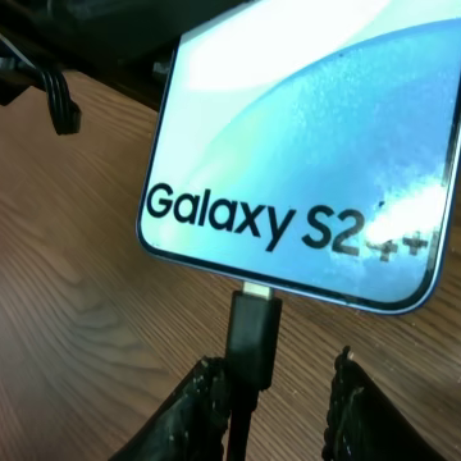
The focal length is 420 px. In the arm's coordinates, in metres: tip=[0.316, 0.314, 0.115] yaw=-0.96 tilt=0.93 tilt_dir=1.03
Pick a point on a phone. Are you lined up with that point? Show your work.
Phone: pixel (299, 194)
Where the gripper would land if lowered straight down: (287, 381)
Error right in the image ≈ 0.014 m
Error up in the image ≈ 0.035 m
Image right, in the arm's axes = (cos(yaw), sin(yaw)) = (cos(-0.96), sin(-0.96)) = (0.574, -0.819)
Image up, in the arm's axes = (-sin(yaw), cos(yaw)) = (0.819, 0.574)
Move = error right · image right + error up · image up = 0.014 · (0.574, -0.819) + 0.035 · (0.819, 0.574) = (0.037, 0.009) m
Target = tip + move = (0.316, 0.314) + (0.037, 0.009) = (0.353, 0.323) m
Distance to move = √(0.037² + 0.009²) = 0.038 m
Lined up (within 0.02 m)? 0.038 ≥ 0.02, so no
